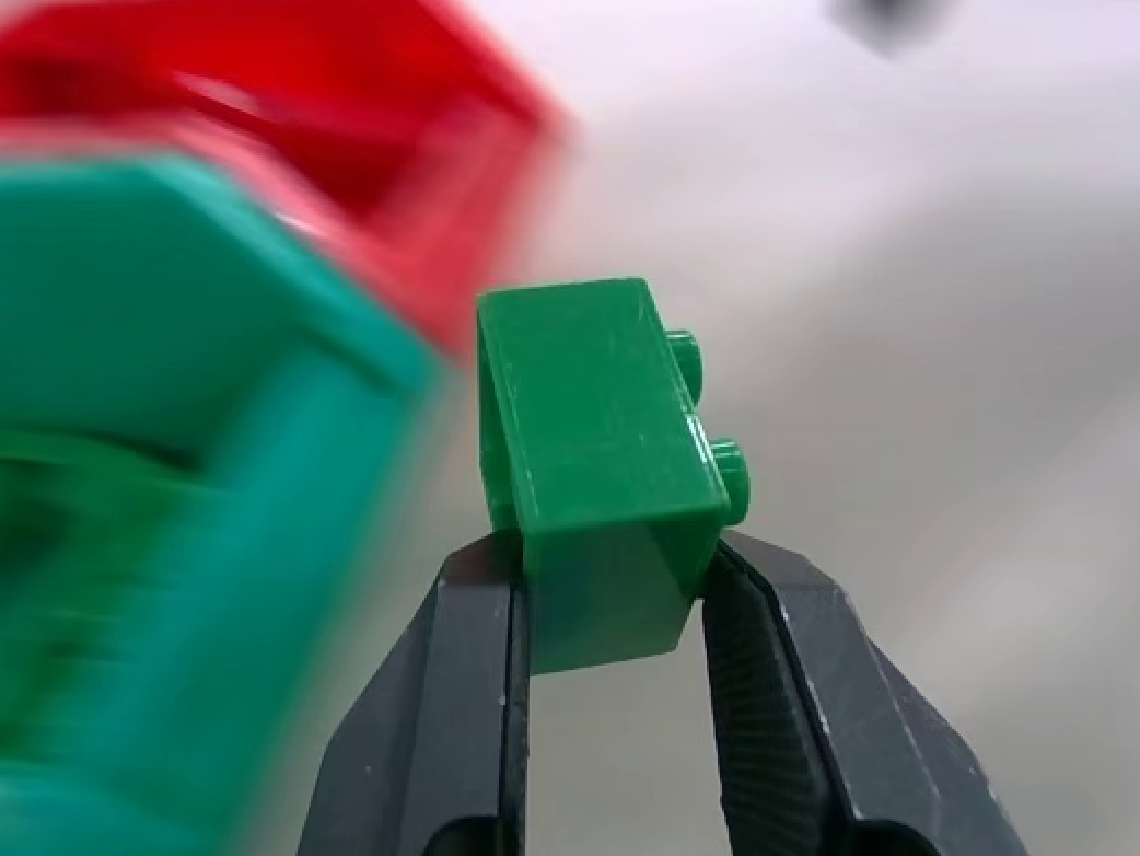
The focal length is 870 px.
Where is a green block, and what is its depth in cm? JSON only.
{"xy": [602, 465], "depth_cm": 8.6}
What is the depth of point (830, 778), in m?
0.061
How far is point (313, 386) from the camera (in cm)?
17.1
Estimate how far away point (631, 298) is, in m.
0.102
